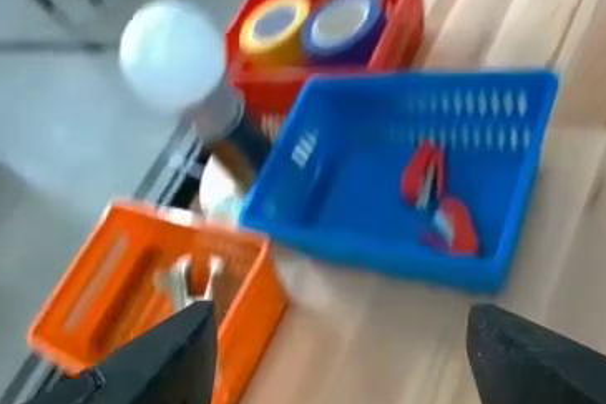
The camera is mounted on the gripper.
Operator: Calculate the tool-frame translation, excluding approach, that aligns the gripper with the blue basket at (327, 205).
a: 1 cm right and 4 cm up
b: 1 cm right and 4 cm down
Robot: b
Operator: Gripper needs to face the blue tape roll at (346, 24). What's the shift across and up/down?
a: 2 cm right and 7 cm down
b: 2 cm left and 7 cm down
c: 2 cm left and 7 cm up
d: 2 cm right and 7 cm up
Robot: d
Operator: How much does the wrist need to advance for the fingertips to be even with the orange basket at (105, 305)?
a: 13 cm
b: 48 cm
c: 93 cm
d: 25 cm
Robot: d
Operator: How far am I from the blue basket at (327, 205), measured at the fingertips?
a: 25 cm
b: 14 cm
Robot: a
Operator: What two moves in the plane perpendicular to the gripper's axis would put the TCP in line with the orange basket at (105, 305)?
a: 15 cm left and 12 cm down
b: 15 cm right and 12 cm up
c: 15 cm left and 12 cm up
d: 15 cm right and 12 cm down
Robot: a
